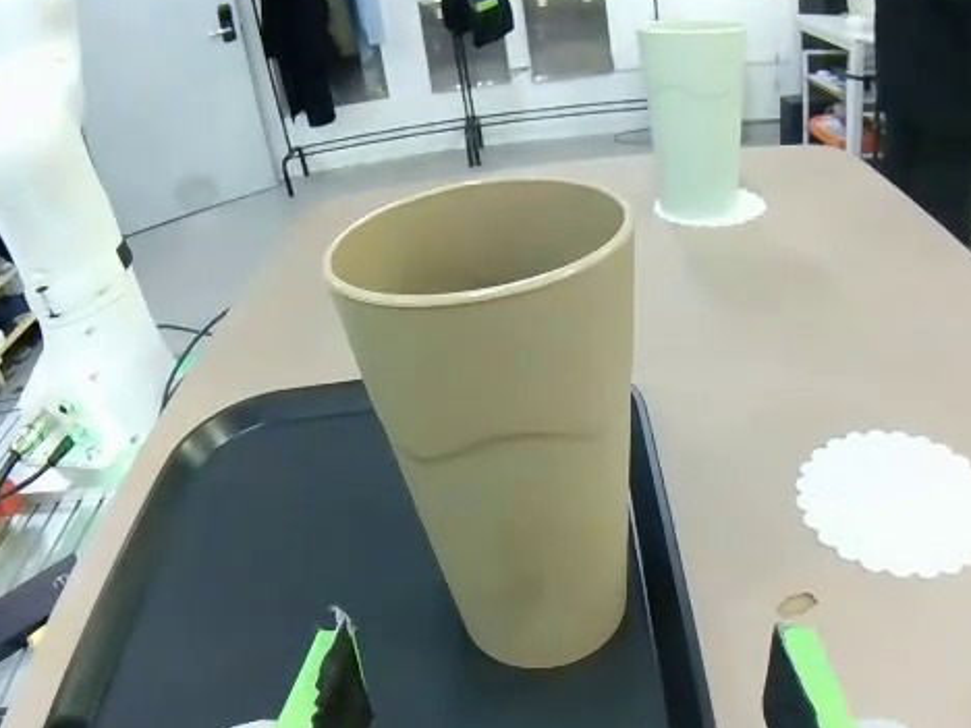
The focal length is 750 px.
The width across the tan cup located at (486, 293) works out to 6.9 cm.
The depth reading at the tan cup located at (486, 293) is 16.5 cm.
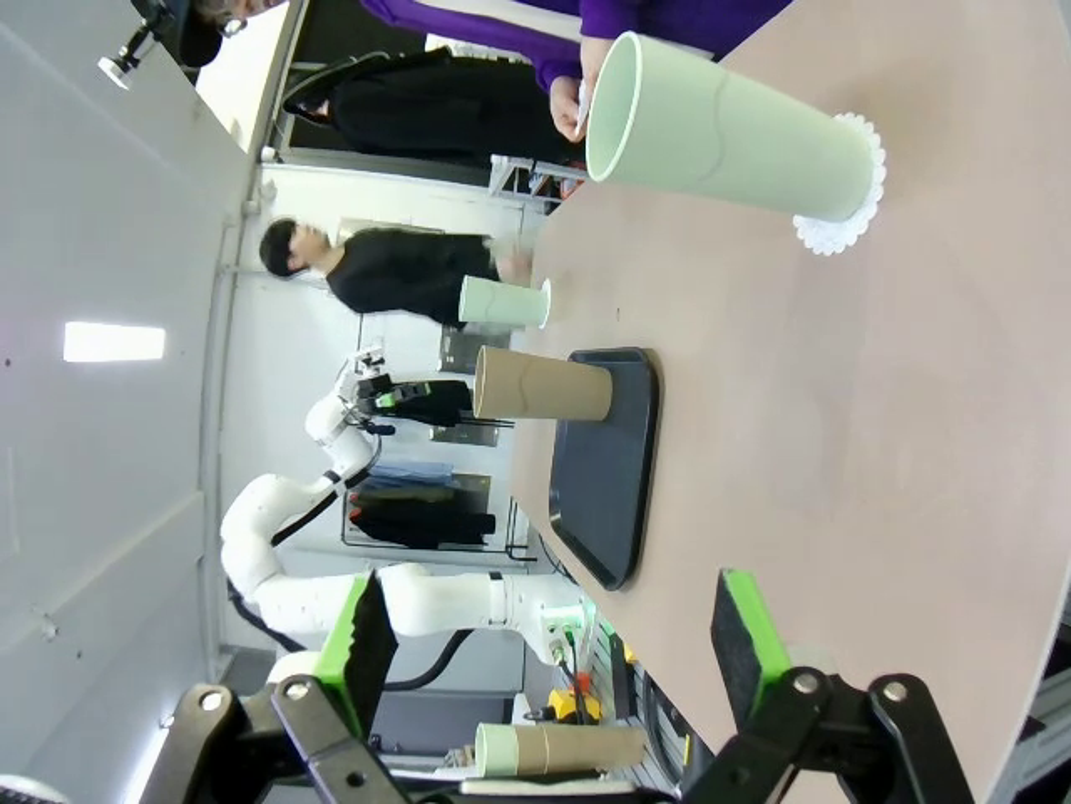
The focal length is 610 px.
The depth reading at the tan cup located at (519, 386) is 68.8 cm.
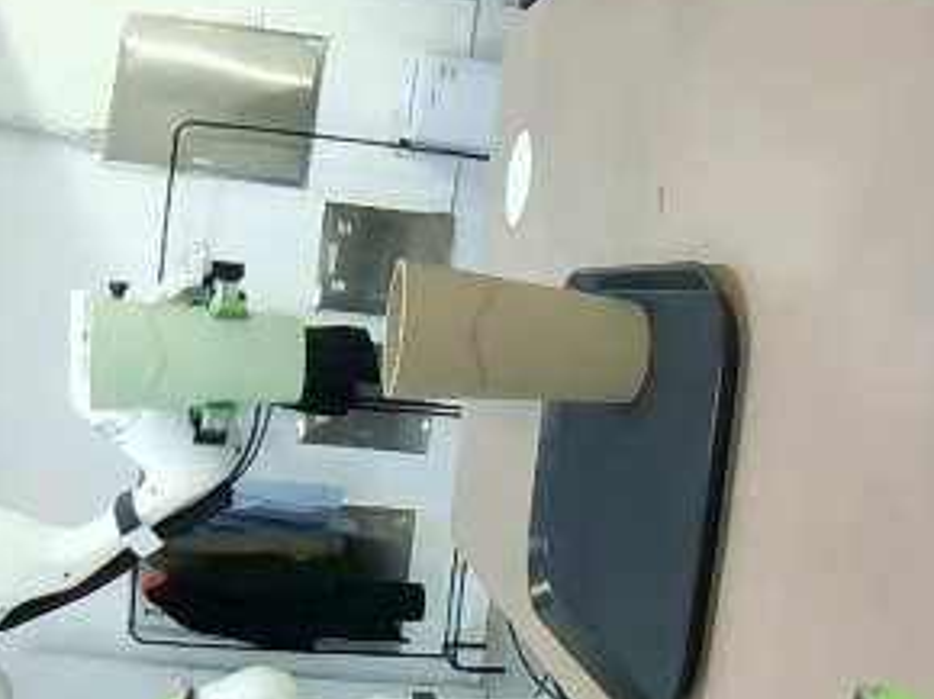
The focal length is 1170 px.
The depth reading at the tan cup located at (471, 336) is 68.9 cm.
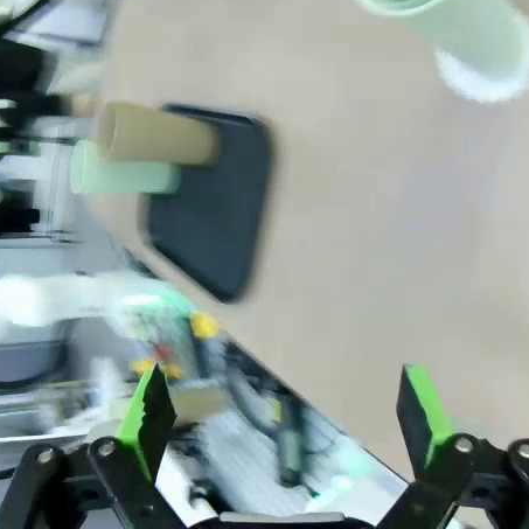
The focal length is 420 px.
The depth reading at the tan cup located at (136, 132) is 51.4 cm.
